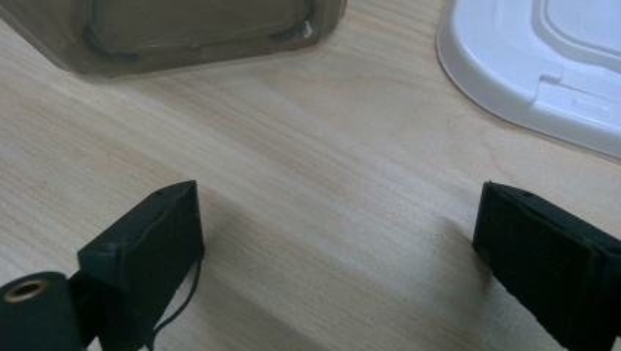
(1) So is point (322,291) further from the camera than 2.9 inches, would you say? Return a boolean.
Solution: true
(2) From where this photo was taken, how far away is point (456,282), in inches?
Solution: 3.7 inches
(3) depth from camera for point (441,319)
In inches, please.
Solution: 3.6 inches
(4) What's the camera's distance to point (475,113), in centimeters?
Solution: 12.4 centimeters
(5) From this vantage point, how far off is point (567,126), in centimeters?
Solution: 11.4 centimeters
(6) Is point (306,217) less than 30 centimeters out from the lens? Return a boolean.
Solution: true
